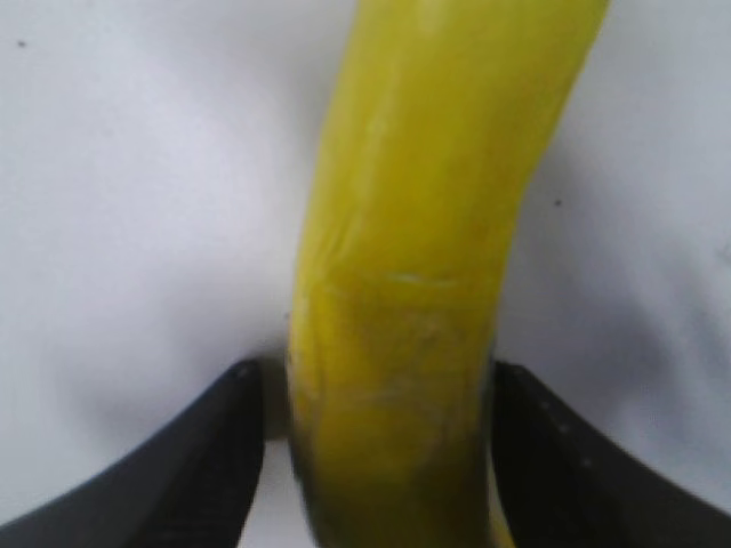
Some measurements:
In camera coordinates, the banana near (423, 227) has a depth of 9 centimetres.
Measured from the camera, the spot at (680, 446) is 14 centimetres away.
The spot at (648, 498) and the banana near (423, 227) sit about 5 centimetres from each other.
The spot at (674, 506) sits 7 centimetres from the camera.
The camera is separated from the spot at (324, 369) by 10 centimetres.
